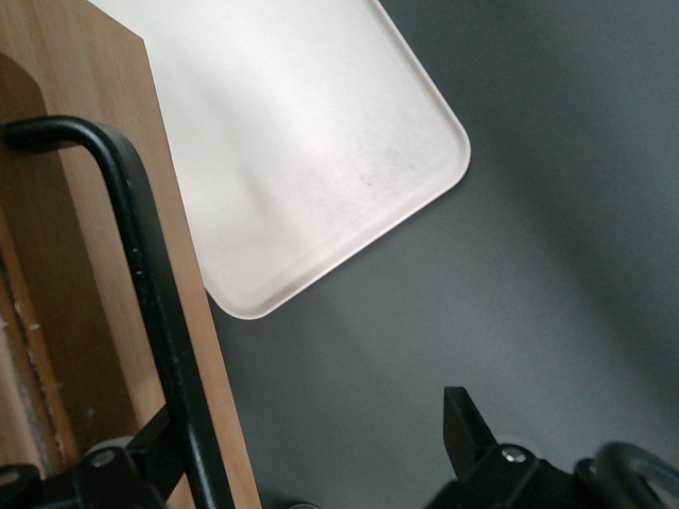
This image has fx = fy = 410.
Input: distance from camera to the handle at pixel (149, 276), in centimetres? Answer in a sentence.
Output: The picture puts the handle at pixel (149, 276) at a depth of 10.9 cm.
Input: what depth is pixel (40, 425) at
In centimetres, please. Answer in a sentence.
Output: The estimated depth of pixel (40, 425) from the camera is 10.6 cm.
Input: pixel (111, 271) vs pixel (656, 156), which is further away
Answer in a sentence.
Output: As for pixel (111, 271) and pixel (656, 156), the farther away is pixel (656, 156).
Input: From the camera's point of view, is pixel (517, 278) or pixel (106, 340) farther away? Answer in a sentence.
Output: Of pixel (106, 340) and pixel (517, 278), the more remote from the camera is pixel (517, 278).
